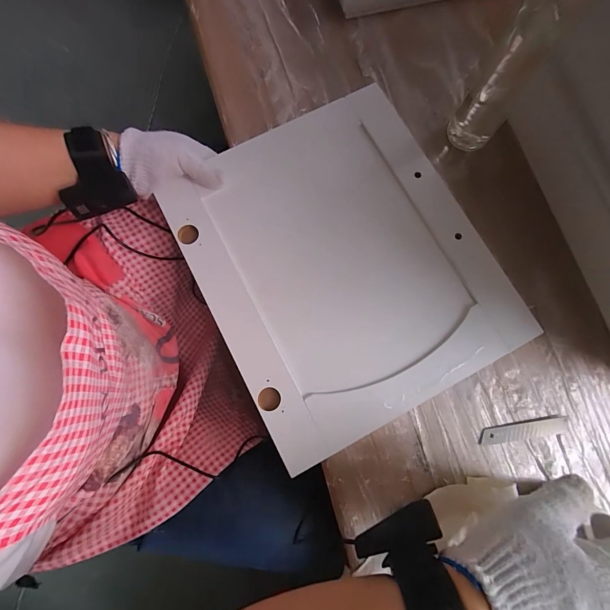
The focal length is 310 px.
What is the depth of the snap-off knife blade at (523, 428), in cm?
35.3
